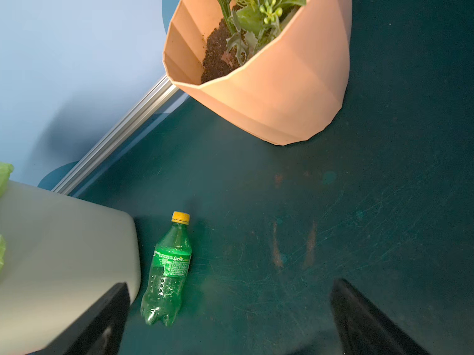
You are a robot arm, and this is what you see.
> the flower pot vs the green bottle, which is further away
green bottle
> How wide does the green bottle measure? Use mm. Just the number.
57
